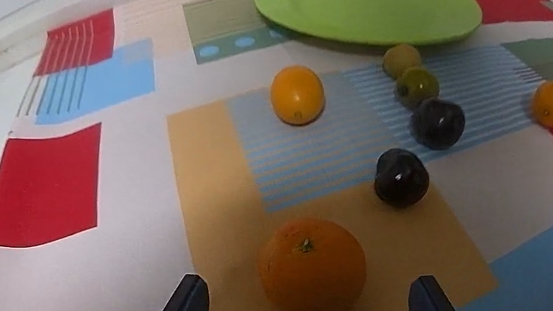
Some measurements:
Would a gripper entering from the left border of the photo reach the green plate at (370, 3) sooner than one entering from the right border? no
Would the green plate at (370, 3) have to move leftward in the picture to reach its centre? yes
